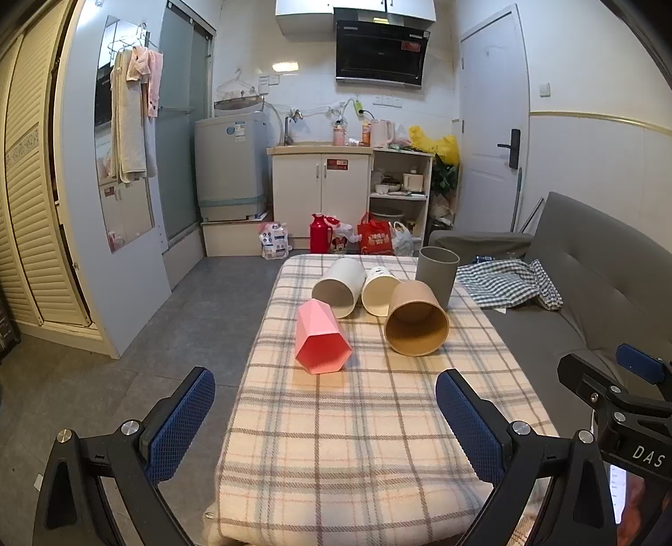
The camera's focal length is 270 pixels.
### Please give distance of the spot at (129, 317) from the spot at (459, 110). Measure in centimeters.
Roughly 276.7 cm in a straight line.

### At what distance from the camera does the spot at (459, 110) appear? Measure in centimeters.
The camera is 187.2 cm from the spot at (459, 110).

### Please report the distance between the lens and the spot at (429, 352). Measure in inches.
It's about 14.0 in away.

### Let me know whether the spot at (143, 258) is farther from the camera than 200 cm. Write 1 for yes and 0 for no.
0

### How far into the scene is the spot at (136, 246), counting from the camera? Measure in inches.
Roughly 42.8 in from the viewpoint.

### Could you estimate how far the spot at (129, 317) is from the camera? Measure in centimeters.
It's about 102.0 cm away.

